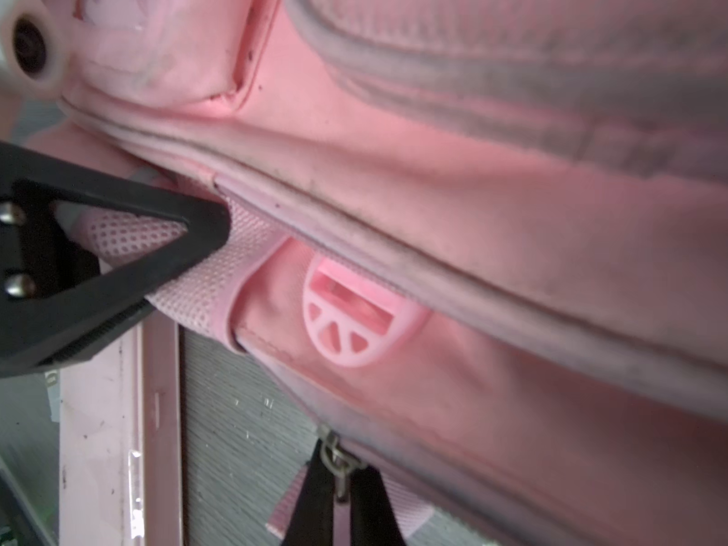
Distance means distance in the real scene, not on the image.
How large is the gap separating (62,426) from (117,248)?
0.165 meters

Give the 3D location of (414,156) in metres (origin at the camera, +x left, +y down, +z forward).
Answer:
(-0.010, -0.023, 0.066)

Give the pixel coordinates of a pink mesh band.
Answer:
(208, 295)

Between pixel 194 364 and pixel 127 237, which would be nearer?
pixel 127 237

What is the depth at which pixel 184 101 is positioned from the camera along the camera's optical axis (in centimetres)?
10.0

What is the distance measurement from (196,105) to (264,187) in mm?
44

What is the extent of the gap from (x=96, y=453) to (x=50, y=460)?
6.44 inches

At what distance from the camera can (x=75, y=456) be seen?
0.171m

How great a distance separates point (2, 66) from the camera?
8.7 centimetres

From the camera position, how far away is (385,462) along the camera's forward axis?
0.076 m

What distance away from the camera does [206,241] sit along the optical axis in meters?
0.107

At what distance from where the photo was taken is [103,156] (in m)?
0.111

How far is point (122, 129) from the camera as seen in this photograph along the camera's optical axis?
109mm

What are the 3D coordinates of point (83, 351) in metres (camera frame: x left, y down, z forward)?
(0.097, 0.026, 0.100)

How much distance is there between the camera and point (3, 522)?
256mm

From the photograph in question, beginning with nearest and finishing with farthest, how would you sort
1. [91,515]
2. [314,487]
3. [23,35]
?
1. [314,487]
2. [23,35]
3. [91,515]

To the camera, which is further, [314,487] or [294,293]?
[294,293]

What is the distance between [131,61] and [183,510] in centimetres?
21.2
